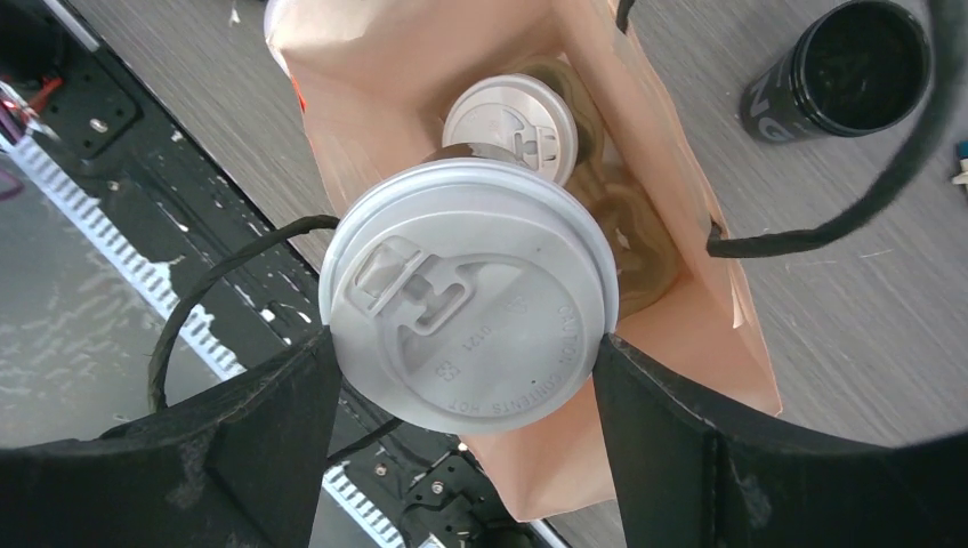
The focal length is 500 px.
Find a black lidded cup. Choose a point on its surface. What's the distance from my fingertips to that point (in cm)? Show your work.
Where the fingertips would meet: pixel (467, 340), depth: about 14.9 cm
Black lidded cup: pixel (782, 101), depth: about 35.8 cm
Forward = object depth - fingertip depth = 35.8 - 14.9 = 20.9 cm
Right of the fingertips: about 22.6 cm
Down from the fingertips: about -14.9 cm
Total distance = sqrt(forward^2 + right^2 + down^2) = sqrt(20.9^2 + 22.6^2 + (-14.9)^2) = 34.2 cm
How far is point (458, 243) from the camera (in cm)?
12.3
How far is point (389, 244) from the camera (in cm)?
12.3
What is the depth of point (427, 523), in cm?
45.4
